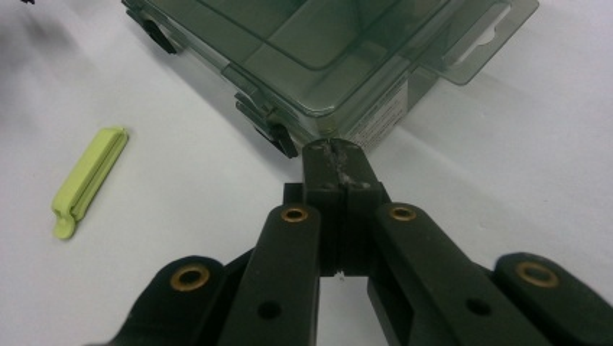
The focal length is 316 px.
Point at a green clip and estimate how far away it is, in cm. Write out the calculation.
Pixel: (89, 177)
Endpoints: (54, 232), (117, 125)
Apparent size = √((117 − 54)² + (232 − 125)²) = 124 px
Physical size ≈ 6.5 cm
Distance = focal length × physical size / apparent size = 316 × 6.5 / 124 = 16.6 cm
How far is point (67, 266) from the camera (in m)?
0.159
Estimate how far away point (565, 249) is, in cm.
10.6
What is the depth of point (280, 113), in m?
0.119
